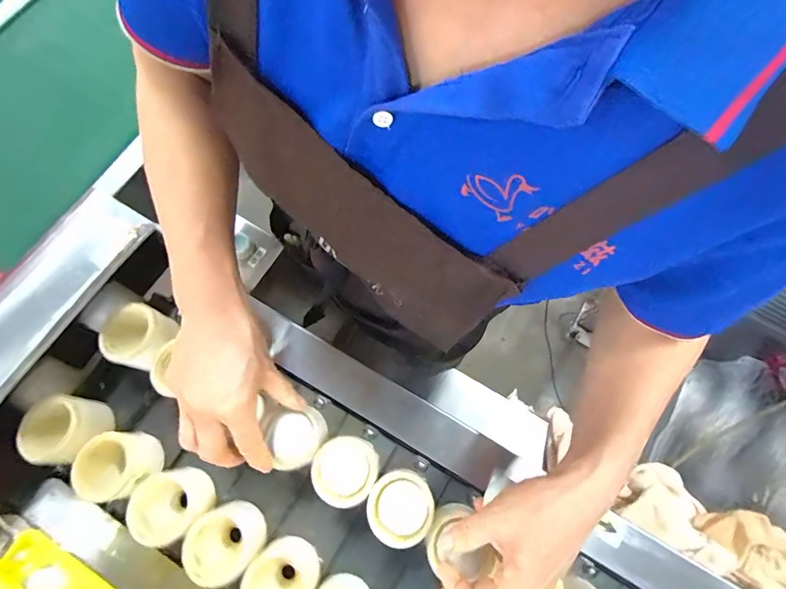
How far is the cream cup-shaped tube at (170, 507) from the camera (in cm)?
38.4
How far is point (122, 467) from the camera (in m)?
0.368
